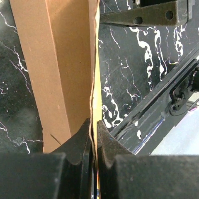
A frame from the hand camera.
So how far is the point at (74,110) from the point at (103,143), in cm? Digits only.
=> 10.2
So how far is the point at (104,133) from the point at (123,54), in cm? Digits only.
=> 24.4
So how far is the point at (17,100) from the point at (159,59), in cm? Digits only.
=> 30.0
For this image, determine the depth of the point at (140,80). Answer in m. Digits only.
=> 0.371
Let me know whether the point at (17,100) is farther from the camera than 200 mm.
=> yes
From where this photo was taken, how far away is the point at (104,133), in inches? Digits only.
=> 4.2
